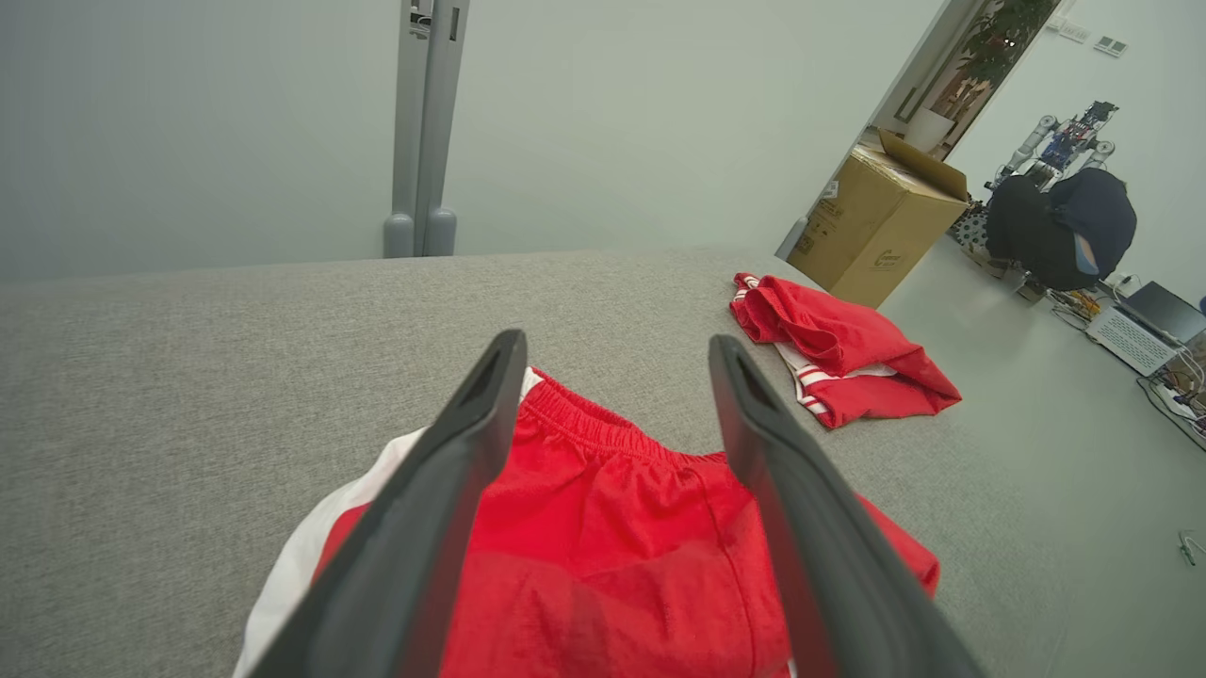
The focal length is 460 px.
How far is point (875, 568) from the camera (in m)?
0.06
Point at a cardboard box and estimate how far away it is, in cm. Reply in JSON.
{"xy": [876, 232], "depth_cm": 97.9}
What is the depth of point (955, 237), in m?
2.22
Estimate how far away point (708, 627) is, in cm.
13.8
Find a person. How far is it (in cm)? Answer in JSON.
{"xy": [1060, 232], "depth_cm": 173.6}
